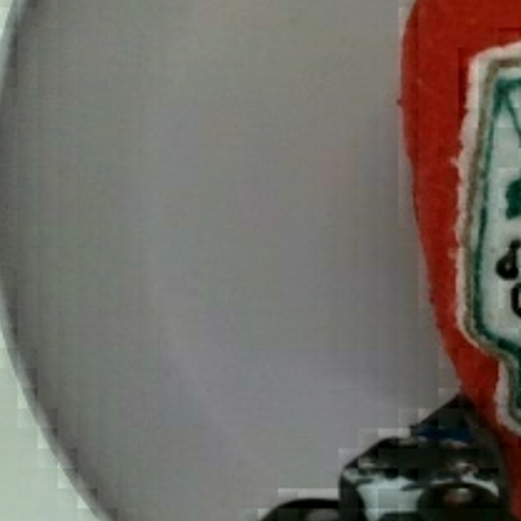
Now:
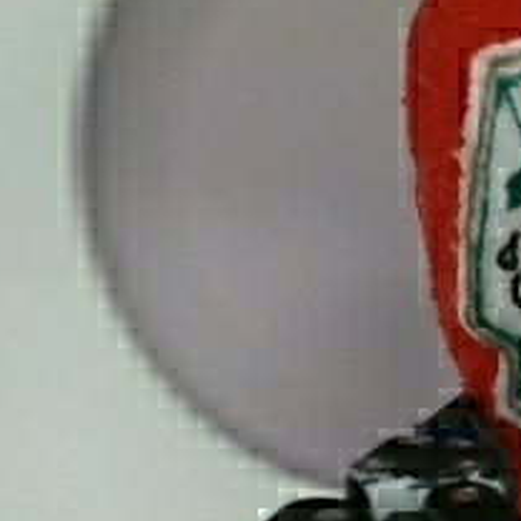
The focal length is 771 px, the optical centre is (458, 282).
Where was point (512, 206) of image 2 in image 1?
moved
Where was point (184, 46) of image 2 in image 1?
out of view
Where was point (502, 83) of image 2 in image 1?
moved
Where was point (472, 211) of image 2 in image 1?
moved
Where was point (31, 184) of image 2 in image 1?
out of view
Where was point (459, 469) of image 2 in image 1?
on the gripper
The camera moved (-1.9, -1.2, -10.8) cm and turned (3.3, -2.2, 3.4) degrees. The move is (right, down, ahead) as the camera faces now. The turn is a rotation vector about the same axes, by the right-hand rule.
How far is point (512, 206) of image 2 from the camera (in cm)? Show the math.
Same point in image 1: it moved, so can't triangulate
Estimated depth ≈ 14.6 cm
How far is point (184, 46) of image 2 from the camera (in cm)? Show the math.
Same point in image 1: out of view, so can't triangulate
Estimated depth ≈ 28.1 cm
